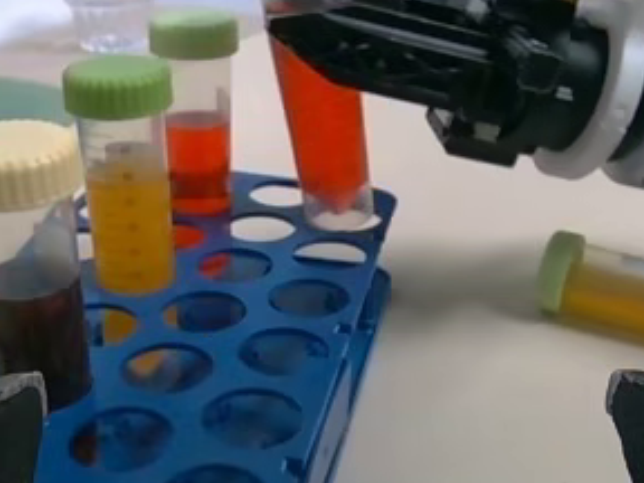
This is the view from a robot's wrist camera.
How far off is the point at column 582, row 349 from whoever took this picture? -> 36.0 cm
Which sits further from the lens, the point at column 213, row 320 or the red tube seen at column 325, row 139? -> the red tube seen at column 325, row 139
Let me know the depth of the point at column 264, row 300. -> 30.2 cm
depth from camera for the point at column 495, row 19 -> 33.7 cm
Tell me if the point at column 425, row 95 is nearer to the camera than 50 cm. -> yes
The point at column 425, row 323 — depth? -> 37.7 cm
